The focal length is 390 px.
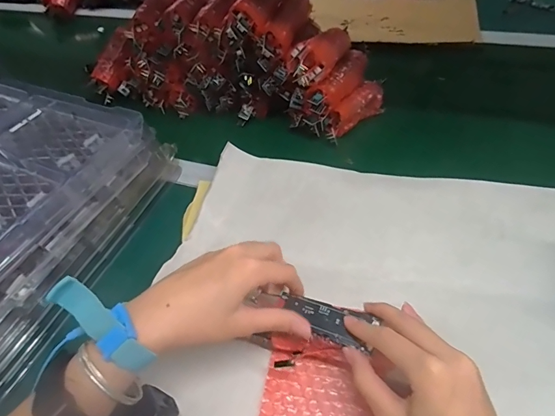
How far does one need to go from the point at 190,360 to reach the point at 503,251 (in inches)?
12.16

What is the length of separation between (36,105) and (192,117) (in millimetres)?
214

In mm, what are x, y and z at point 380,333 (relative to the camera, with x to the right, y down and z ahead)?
(71, 87, 277)

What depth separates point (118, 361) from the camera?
25.2 cm

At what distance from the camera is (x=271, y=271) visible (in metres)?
0.296

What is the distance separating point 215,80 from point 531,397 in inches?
19.78

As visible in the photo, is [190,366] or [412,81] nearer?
[190,366]

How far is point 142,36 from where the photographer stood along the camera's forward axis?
573mm

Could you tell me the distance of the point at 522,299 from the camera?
35.3 cm

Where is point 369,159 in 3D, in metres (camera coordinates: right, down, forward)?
(0.122, -0.065, 0.527)

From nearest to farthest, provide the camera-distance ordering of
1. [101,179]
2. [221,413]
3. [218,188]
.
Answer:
1. [221,413]
2. [101,179]
3. [218,188]

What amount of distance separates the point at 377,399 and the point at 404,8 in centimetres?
76.6

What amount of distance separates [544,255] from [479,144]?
20.2cm

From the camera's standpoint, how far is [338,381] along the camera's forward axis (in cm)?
32.2

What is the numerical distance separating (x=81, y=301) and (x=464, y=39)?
712 millimetres

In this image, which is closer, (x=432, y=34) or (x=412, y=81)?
(x=412, y=81)

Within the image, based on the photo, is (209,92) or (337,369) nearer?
(337,369)

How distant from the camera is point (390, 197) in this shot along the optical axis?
44.5 cm

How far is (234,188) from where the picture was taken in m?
0.466

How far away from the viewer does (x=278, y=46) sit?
0.501m

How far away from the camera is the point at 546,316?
34.0 centimetres

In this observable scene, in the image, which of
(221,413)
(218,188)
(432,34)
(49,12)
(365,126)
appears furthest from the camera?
(49,12)

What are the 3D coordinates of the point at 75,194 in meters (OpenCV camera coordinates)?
(-0.200, -0.013, 0.386)
